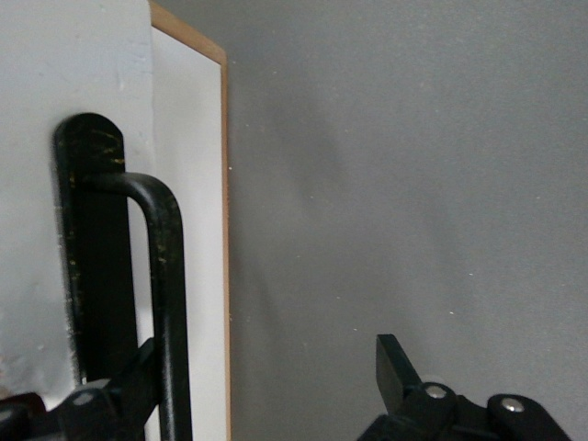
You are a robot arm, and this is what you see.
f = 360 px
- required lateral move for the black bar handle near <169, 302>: left
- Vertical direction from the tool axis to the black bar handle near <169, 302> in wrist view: up
